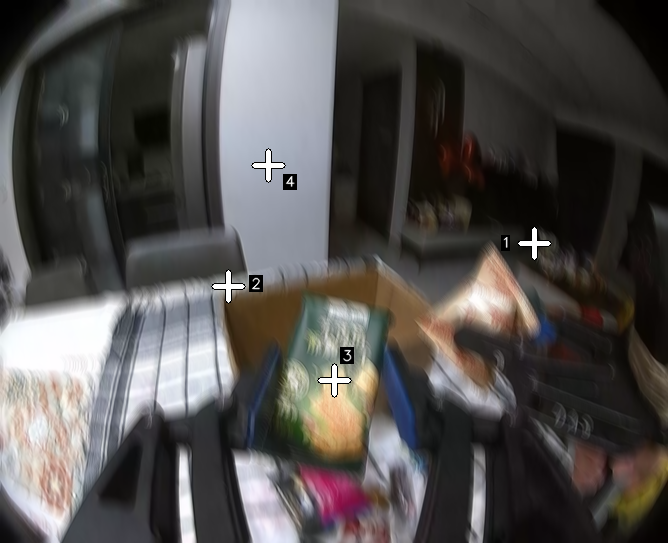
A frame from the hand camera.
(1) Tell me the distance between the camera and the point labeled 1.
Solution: Approx. 3019mm.
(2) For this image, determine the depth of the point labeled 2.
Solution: Approx. 610mm.
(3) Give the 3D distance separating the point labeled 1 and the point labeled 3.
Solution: Approx. 4343mm.
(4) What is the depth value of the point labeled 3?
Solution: Approx. 107mm.
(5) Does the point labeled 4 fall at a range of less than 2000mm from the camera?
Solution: Yes.
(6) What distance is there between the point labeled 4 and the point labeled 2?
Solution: Approx. 867mm.
